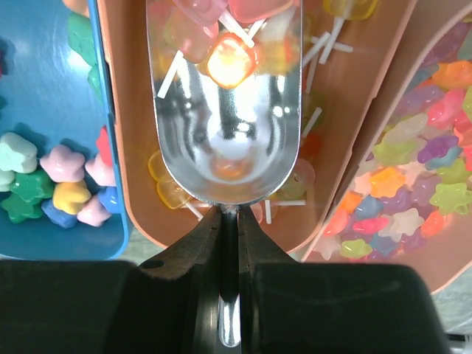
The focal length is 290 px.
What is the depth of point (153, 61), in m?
0.108
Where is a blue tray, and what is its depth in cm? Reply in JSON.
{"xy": [49, 106], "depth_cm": 15.5}
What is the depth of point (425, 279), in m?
0.197
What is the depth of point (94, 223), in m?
0.190
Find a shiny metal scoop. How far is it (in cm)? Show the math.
Pixel: (230, 141)
Edges: (155, 106), (299, 106)
Apparent size = 299 - 155 = 144 px
True size ≈ 5.6 cm
Depth = focal length * true size / apparent size = 290 * 5.6 / 144 = 11.3 cm
